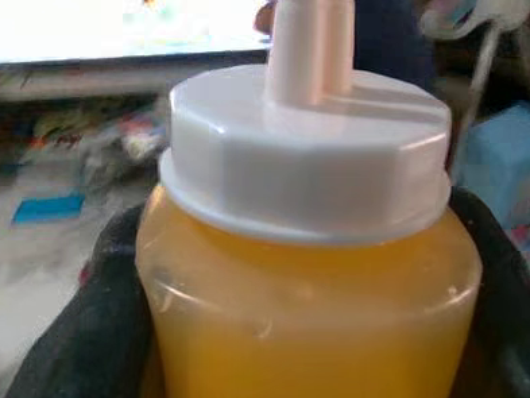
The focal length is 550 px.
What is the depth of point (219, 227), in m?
0.061
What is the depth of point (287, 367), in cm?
6.0
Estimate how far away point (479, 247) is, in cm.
7.3
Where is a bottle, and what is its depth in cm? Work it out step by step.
Location: (308, 262)
Edge pixels: (136, 256), (446, 202)
Apparent span = √((446 - 136)² + (256 - 202)²) = 315 px
True span ≈ 3.8 cm
Depth = focal length · true span / apparent span = 550 · 3.8 / 315 = 6.6 cm
